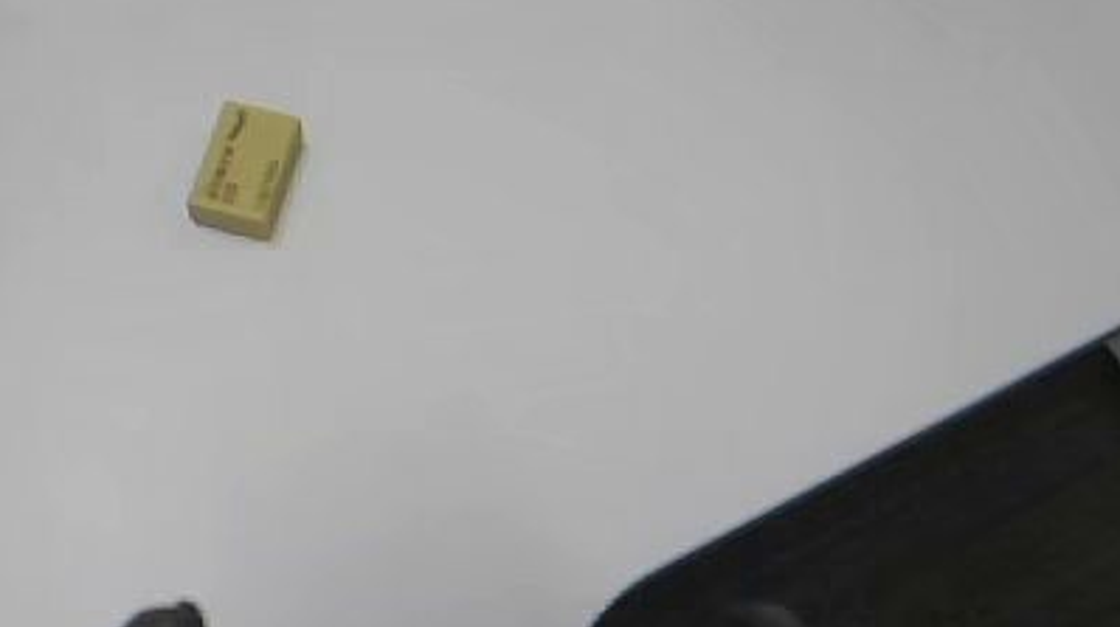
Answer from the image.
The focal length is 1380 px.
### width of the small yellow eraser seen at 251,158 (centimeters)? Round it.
2 cm

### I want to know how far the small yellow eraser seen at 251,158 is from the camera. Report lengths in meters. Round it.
0.35 m

